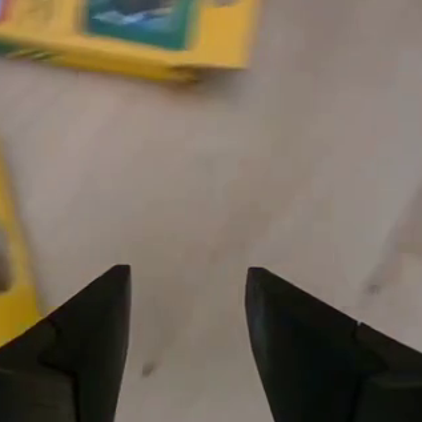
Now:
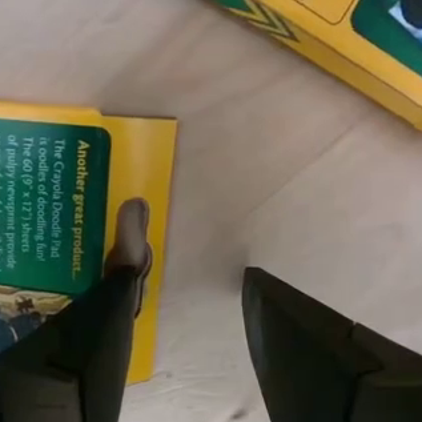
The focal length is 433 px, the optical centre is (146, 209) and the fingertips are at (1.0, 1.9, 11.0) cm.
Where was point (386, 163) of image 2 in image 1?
[170, 114]
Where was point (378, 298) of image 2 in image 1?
[220, 219]
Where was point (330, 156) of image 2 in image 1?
[128, 123]
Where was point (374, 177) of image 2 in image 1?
[167, 127]
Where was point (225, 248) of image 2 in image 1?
[77, 210]
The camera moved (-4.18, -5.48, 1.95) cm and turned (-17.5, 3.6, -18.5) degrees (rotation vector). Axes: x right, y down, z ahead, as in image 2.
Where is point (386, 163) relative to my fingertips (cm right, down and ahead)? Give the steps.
Same point in image 1: (170, 114)
Lens distortion: small
Corrected for the turn = (170, 114) rotated by (17.5, -3.6, 18.5) degrees = (200, -26)
Shift in y = -26 - 163 = -189 px
Pixels from centre = -26 - 209 = -235 px
Depth = (focal length * move down - pixels from centre * move ahead) / shift = (433 * (-5.48) - (-235) * 1.95) / (-189) = (-2372.84 - (-458.25)) / (-189) = -1914.59 / (-189) = 10.1 cm
Right of the camera = (x - centre x) * depth / focal length = (386 - 146) * 10.1 / 433 = 5.6 cm
Down from the camera = (y - centre y) * depth / focal length = (163 - 209) * 10.1 / 433 = -1.1 cm
From the fingertips = (right, down, depth) - fingertips = (5.6, -1.1, 10.1) - (1.0, 1.9, 11.0) = (4.6, -3.0, -0.9) cm
Between the fingers? no
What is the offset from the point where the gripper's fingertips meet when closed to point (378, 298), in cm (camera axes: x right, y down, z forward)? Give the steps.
Same point in image 1: (220, 219)
Lens distortion: small
Corrected for the turn = (220, 219) rotated by (17.5, -3.6, 18.5) degrees = (209, 106)
Shift in y = 106 - 298 = -192 px
Pixels from centre = 106 - 209 = -103 px
Depth = (focal length * move down - pixels from centre * move ahead) / shift = (433 * (-5.48) - (-103) * 1.95) / (-192) = (-2372.84 - (-200.85)) / (-192) = -2171.99 / (-192) = 11.3 cm
Right of the camera = (x - centre x) * depth / focal length = (378 - 146) * 11.3 / 433 = 6.1 cm
Down from the camera = (y - centre y) * depth / focal length = (298 - 209) * 11.3 / 433 = 2.3 cm
From the fingertips = (right, down, depth) - fingertips = (6.1, 2.3, 11.3) - (1.0, 1.9, 11.0) = (5.1, 0.4, 0.3) cm
Between the fingers? no
